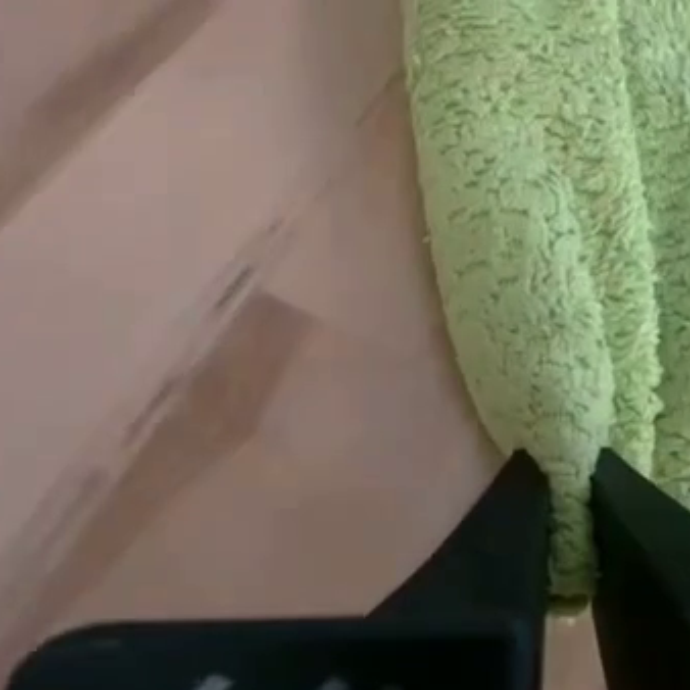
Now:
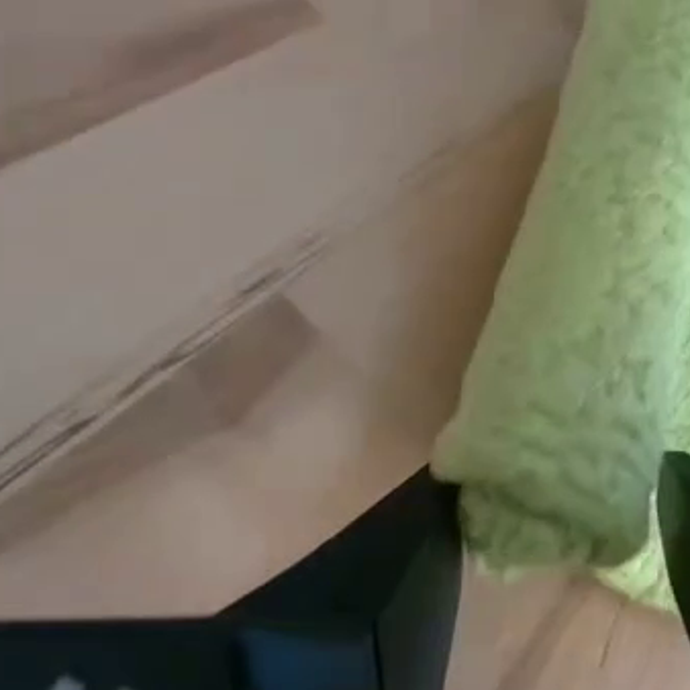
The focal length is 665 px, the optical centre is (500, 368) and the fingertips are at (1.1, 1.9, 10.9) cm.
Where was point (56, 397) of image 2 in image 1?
[61, 461]
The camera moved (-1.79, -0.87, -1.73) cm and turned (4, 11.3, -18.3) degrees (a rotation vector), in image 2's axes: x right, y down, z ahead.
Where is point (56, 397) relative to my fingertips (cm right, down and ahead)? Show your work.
In image 1: (61, 461)
Lens distortion: small
Corrected for the turn = (61, 461) rotated by (-4, -11.3, 18.3) degrees = (-177, 336)
Shift in x = -177 - 56 = -233 px
Pixels from centre = -177 - 500 = -677 px
Depth = (focal length × move right - pixels from centre × move ahead) / shift = (665 × (-1.79) - (-677) × (-1.73)) / (-233) = (-1190.35 - 1171.21) / (-233) = -2361.56 / (-233) = 10.1 cm
Right of the camera = (x - centre x) × depth / focal length = (56 - 500) × 10.1 / 665 = -6.7 cm
Down from the camera = (y - centre y) × depth / focal length = (397 - 368) × 10.1 / 665 = 0.4 cm
From the fingertips = (right, down, depth) - fingertips = (-6.7, 0.4, 10.1) - (1.1, 1.9, 10.9) = (-7.8, -1.5, -0.8) cm
Would closing now pinch that exact spot? no
